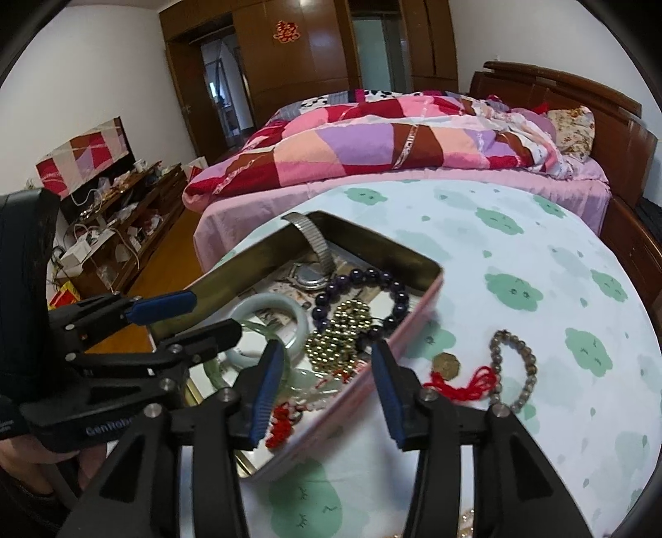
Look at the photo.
Between point [421, 152] and point [517, 355], the lens is nearest to point [517, 355].
Going straight from the red tassel near [467, 392] to point [492, 222] covers 232mm.
The 3D distance between point [517, 355] and point [421, 152] comes to 757mm.
Between the red tassel near [467, 392] and point [289, 147], the one that comes first in depth is the red tassel near [467, 392].
The camera is separated from point [383, 311] by 210mm.
